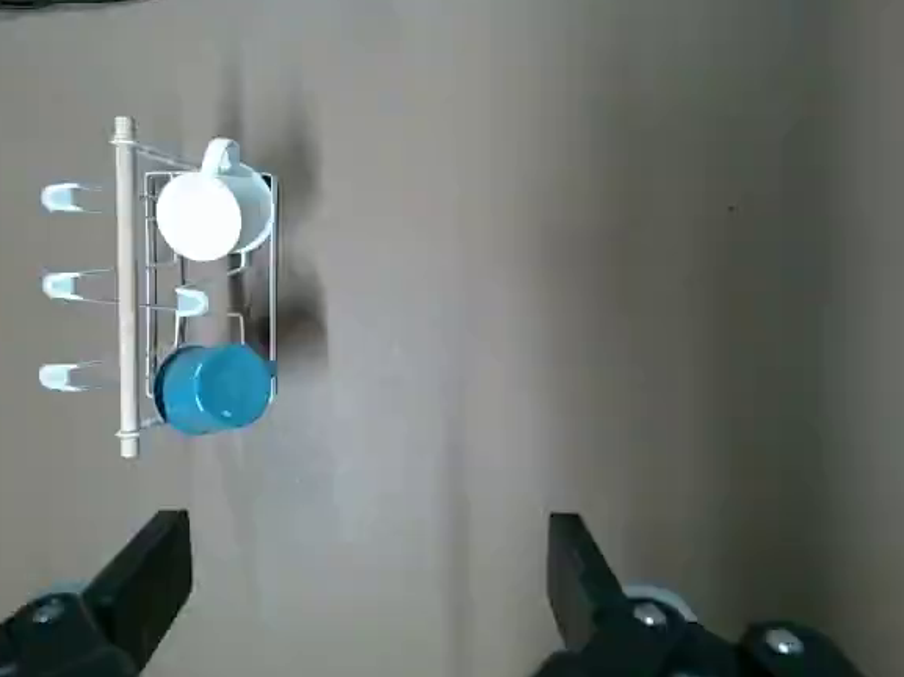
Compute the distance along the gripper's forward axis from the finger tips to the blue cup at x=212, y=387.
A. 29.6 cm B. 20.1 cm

A

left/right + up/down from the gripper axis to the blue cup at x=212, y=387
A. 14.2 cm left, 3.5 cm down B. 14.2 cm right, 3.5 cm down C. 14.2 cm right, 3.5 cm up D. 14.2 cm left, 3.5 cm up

A

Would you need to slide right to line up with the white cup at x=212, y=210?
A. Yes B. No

B

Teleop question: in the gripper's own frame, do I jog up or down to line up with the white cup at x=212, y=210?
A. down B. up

B

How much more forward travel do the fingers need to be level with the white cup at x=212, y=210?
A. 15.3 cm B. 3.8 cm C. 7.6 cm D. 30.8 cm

D

